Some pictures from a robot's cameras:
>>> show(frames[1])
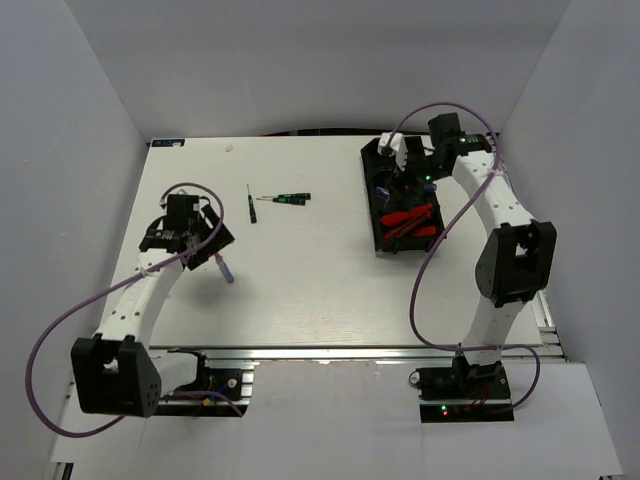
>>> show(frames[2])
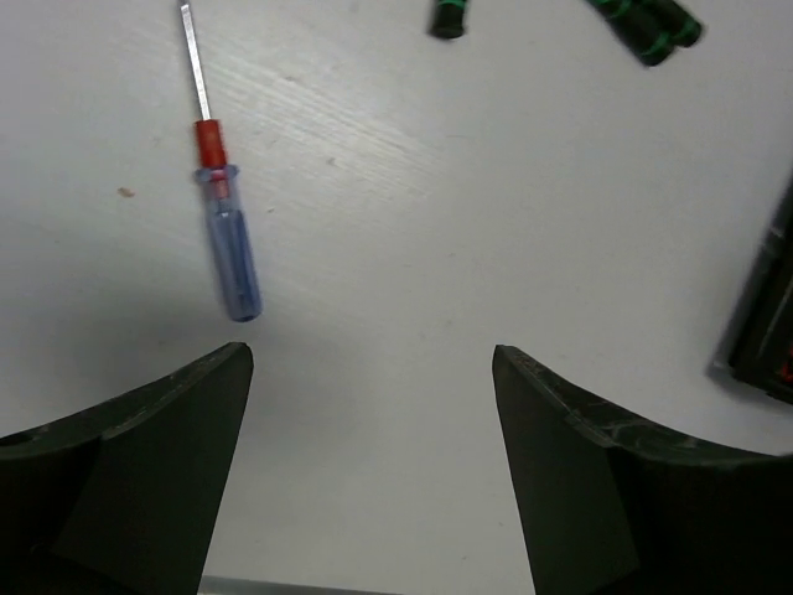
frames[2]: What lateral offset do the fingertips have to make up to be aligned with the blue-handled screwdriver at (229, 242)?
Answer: left: 3.0 inches
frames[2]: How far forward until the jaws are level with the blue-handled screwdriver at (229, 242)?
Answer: 3.9 inches
